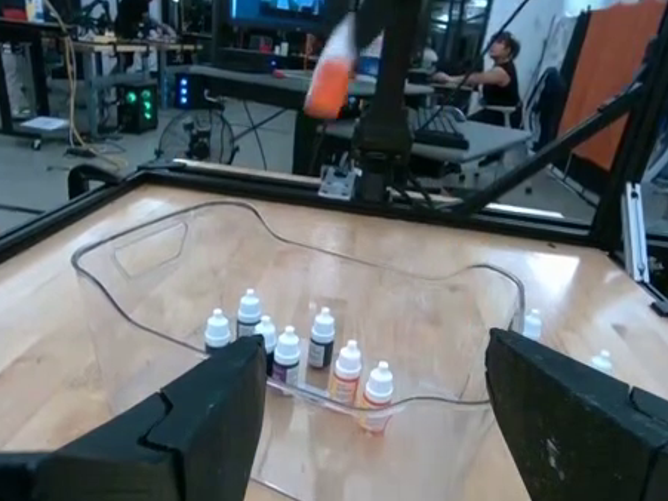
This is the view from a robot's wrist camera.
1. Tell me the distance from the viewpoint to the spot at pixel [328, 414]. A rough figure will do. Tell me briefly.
34 cm from the camera.
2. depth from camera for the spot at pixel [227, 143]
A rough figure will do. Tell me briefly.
It's roughly 352 cm from the lens.
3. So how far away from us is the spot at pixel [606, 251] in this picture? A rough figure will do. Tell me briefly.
I'd estimate 72 cm.
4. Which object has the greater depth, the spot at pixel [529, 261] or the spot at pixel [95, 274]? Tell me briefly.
the spot at pixel [529, 261]
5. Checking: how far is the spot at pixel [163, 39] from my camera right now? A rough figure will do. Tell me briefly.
Depth: 403 cm.
